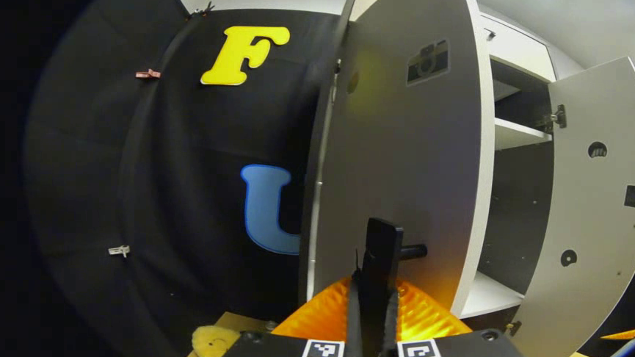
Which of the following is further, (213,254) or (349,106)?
(213,254)

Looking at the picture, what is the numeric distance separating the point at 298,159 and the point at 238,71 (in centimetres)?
42.3

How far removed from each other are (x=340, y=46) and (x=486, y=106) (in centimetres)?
30.9

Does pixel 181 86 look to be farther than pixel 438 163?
Yes

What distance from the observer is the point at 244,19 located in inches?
29.10

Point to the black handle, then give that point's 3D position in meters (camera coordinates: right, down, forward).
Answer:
(382, 245), at (0.032, 0.040, 0.115)

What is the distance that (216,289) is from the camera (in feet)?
2.386

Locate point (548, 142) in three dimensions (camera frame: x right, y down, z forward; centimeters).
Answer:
(49.9, -8.8, 32.2)

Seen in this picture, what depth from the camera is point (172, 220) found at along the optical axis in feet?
2.328

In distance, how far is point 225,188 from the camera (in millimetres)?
716

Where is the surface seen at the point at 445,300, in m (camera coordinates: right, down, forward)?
(0.073, 0.087, 0.110)

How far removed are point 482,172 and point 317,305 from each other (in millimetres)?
123

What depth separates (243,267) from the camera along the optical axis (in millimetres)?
719

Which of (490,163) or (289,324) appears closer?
(289,324)

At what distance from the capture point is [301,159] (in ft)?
2.350

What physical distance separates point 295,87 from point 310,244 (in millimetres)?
607

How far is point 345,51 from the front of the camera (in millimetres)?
328

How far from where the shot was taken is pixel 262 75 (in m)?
0.727
